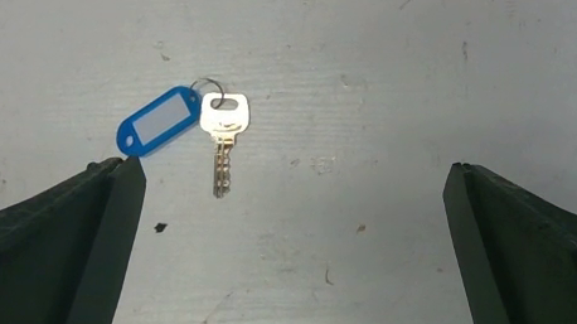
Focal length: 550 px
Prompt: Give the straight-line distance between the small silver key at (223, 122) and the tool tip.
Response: Approximately 5.4 inches.

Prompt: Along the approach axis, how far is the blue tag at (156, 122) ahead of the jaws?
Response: Approximately 3.6 inches.

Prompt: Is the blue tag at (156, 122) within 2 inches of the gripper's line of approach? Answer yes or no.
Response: No.

